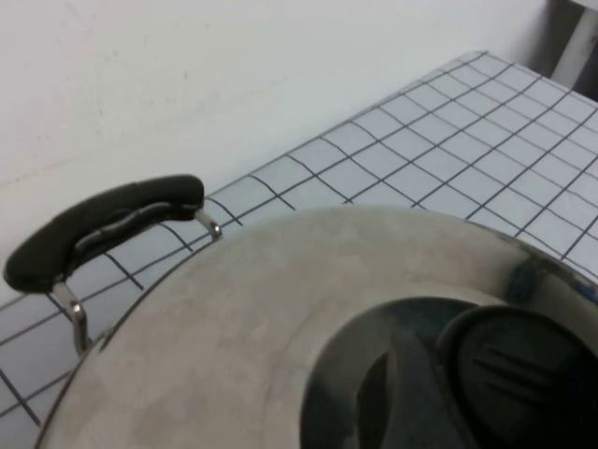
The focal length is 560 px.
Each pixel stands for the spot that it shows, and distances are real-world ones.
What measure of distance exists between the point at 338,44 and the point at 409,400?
486mm

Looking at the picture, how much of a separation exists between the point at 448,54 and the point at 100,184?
525 millimetres

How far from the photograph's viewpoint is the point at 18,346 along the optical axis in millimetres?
345

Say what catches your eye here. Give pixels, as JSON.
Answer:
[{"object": "lid", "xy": [263, 319]}]

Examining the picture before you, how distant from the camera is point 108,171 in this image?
380 mm

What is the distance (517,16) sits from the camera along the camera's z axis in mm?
830

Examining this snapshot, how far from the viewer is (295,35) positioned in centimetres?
46.1

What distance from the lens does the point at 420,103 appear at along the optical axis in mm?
720

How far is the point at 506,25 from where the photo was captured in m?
0.82

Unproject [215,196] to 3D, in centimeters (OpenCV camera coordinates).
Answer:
(-7.4, -3.3, 52.0)

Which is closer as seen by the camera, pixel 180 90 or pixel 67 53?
pixel 67 53

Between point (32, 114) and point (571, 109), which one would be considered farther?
point (571, 109)

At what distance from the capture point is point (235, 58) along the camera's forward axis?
416 mm

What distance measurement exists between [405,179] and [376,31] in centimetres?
15.0

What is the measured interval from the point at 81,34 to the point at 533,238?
0.43 m

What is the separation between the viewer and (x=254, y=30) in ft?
1.36

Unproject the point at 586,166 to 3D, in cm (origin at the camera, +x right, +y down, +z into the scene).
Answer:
(34.0, -7.7, 66.5)

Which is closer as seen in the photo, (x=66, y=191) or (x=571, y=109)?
(x=66, y=191)
